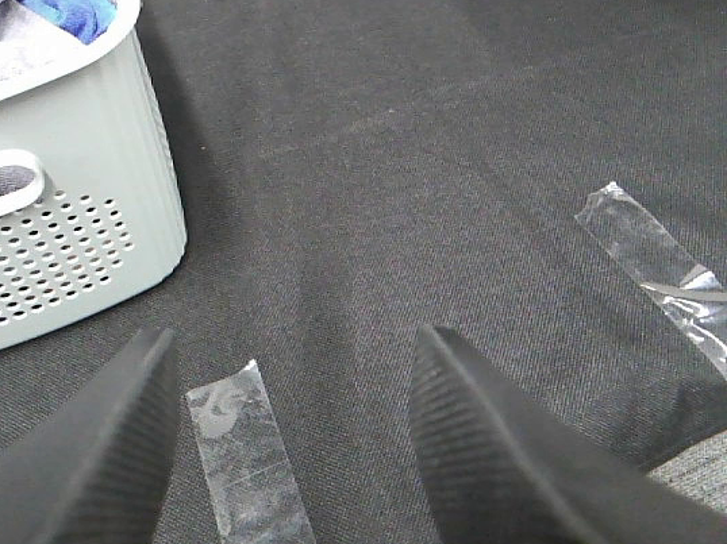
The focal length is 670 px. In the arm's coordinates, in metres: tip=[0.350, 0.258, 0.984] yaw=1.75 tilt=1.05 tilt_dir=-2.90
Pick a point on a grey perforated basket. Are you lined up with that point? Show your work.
Grey perforated basket: at (66, 164)
Where the gripper would land, going straight down: below the picture
Offset right in the picture ~ -0.121 m
Offset up in the picture ~ 0.169 m
Picture right, in the arm's axes = (cos(yaw), sin(yaw)) = (cos(1.75), sin(1.75)) = (-0.178, 0.984)
Picture up, in the arm's axes = (-sin(yaw), cos(yaw)) = (-0.984, -0.178)
Move = offset right * picture right + offset up * picture up = -0.121 * (-0.178, 0.984) + 0.169 * (-0.984, -0.178) = (-0.145, -0.149) m
Goal = tip + move = (0.350, 0.258) + (-0.145, -0.149) = (0.205, 0.109) m
Length of the move = sqrt((-0.145)**2 + (-0.149)**2) = 0.208 m
Lined up (within 0.02 m)? 0.208 >= 0.02, so no
